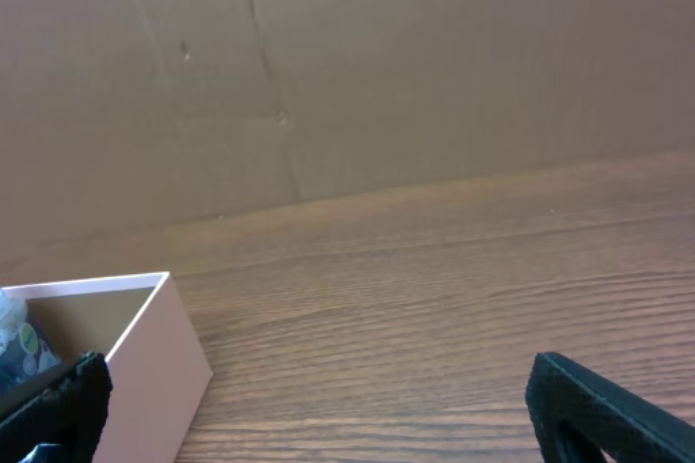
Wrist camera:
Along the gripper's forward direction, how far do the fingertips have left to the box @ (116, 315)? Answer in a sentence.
For the fingertips to be even with the box, the arm must advance 0.210 m.
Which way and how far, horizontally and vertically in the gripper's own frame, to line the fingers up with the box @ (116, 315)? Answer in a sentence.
To line the gripper up with the box @ (116, 315) in its own frame, it should move 0.157 m left and 0.144 m down.
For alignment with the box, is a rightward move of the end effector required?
no
